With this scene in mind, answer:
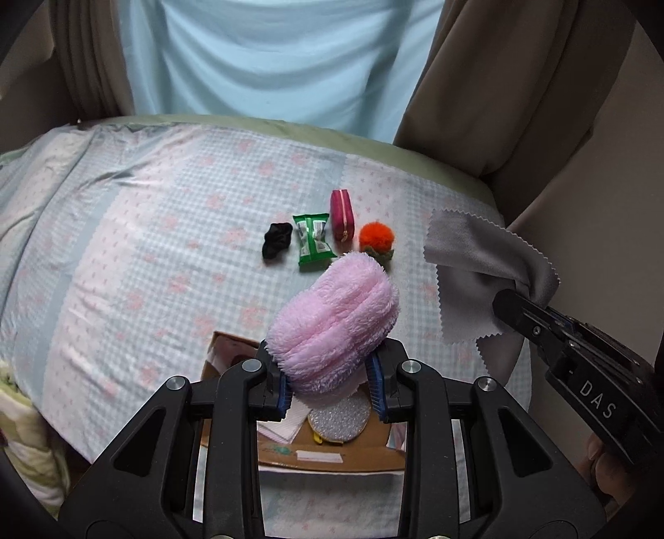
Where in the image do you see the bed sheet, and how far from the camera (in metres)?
[145, 248], 0.456 metres

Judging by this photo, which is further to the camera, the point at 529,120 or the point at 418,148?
the point at 418,148

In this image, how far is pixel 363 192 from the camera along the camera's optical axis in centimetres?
63.3

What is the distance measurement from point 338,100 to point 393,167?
0.414 meters

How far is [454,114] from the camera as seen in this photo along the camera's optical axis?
624 mm

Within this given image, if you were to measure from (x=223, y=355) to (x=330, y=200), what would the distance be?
1.240ft

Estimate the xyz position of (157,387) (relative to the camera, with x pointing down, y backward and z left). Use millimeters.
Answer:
(242, -333, 316)

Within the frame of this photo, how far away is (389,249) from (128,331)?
559 mm

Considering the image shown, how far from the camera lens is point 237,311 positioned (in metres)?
0.442

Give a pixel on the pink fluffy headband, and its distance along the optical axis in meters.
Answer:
(332,324), 0.083 meters

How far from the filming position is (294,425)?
352 millimetres

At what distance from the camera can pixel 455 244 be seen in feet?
0.485

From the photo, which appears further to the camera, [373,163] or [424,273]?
[373,163]

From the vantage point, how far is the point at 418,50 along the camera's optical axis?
0.633 m

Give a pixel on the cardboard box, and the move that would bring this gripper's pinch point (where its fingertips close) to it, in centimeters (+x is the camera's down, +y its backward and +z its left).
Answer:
(332,460), offset (26.1, -14.6, 0.0)

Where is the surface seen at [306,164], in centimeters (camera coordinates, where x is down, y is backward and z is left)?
(-23.5, -64.5, 6.9)

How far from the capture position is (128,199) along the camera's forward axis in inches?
19.93

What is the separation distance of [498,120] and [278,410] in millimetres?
842

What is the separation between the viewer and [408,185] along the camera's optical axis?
0.670 m

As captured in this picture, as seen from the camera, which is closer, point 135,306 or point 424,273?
point 135,306
